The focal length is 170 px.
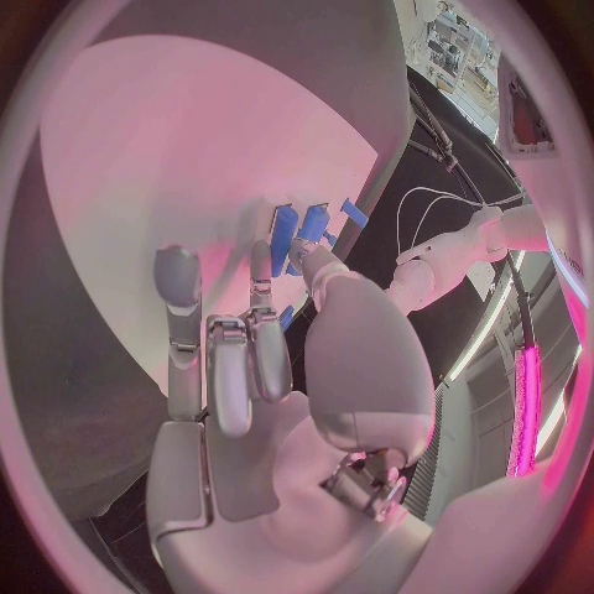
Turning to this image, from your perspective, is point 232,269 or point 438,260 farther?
point 438,260

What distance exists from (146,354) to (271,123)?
150 mm

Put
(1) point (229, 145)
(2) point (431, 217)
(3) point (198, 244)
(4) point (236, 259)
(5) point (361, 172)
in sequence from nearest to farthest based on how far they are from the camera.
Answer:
(1) point (229, 145) → (3) point (198, 244) → (4) point (236, 259) → (5) point (361, 172) → (2) point (431, 217)

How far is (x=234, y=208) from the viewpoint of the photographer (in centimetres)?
9.4

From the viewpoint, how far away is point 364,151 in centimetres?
19.7

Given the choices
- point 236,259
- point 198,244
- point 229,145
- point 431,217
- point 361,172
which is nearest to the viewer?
point 229,145

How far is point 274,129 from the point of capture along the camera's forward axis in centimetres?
7.9

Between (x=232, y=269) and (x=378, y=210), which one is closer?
(x=232, y=269)

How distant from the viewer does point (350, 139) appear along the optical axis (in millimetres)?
149

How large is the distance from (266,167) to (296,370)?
0.997 meters

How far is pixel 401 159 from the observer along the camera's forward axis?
1.646 ft

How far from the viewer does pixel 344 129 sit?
12.9 centimetres

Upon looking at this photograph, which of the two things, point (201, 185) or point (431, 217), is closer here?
point (201, 185)

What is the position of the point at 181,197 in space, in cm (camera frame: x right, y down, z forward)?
(-5.1, -3.7, 6.3)

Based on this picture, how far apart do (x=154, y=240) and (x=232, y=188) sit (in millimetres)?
48

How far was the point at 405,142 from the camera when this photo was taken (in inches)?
15.78

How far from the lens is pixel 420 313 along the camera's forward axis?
858 millimetres

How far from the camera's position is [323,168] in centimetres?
14.5

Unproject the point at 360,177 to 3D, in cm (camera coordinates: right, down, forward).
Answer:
(12.2, -16.6, 24.7)

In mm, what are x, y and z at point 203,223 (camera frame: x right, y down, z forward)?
(-49, -33, 82)

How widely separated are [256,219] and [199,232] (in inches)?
1.79

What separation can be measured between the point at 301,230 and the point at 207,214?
0.085 m
